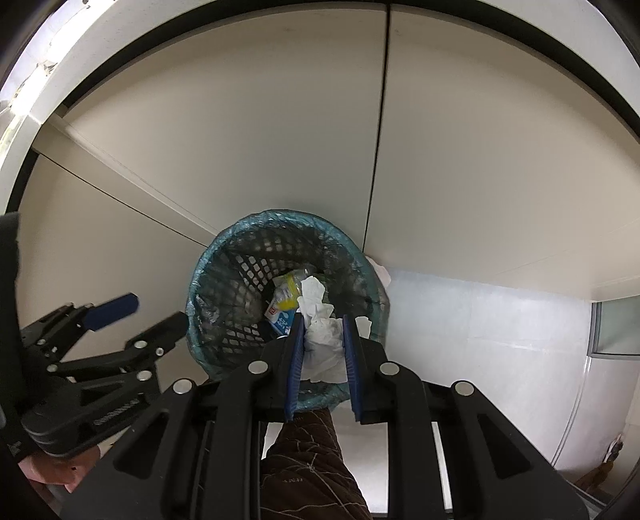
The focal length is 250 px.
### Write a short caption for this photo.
Gripper above a lined waste basket

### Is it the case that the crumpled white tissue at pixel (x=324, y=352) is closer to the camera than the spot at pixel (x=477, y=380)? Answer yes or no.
Yes.

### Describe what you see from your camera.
You are looking down at a round, lattice-sided basket with a shiny bluish-green liner, which contains white tissue and a colourful wrapper. It stands on a pale floor beside plain cream-coloured panels. Your black gripper arms reach in from the bottom, and part of a person's hand and a dark patterned garment are also in view.

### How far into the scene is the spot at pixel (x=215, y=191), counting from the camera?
~35.7 centimeters.

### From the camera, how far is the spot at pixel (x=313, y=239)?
~36.0 centimeters.

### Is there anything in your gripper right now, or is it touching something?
A crumpled white tissue appears between your gripper's fingers, but it's unclear whether they are holding it or it is lying in the basket below.

